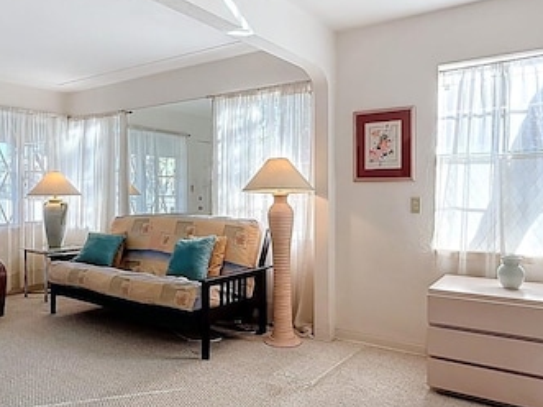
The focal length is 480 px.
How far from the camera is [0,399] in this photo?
250 cm

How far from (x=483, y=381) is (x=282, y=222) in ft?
5.45

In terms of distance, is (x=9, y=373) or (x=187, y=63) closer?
(x=9, y=373)

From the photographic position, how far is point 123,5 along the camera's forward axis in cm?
316

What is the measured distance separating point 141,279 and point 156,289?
0.22 meters

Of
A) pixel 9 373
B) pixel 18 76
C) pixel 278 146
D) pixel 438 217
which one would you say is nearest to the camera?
pixel 9 373

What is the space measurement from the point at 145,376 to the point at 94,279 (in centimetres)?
119

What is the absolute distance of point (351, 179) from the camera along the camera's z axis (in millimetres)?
3741

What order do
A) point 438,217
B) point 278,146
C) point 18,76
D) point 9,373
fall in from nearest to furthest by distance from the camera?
point 9,373
point 438,217
point 278,146
point 18,76

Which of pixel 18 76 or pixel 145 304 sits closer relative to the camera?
pixel 145 304

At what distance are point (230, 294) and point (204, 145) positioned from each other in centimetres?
163

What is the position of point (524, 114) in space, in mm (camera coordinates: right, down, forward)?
(1566, -556, 3140)

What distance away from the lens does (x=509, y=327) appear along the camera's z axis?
2.60 metres

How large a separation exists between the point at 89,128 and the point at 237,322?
304 cm

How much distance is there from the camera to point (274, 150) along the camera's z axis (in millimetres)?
4082

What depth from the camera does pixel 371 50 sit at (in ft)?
11.9

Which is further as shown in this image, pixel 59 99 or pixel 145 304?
pixel 59 99

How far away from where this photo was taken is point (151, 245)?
4366mm

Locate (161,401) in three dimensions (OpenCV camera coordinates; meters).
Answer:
(-0.61, 1.09, 2.56)

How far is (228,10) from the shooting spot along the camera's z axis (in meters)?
2.59

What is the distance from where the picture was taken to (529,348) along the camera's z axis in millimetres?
2555

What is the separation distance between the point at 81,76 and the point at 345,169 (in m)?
3.09

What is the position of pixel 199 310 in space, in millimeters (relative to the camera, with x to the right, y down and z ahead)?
(-513, 749, 3275)
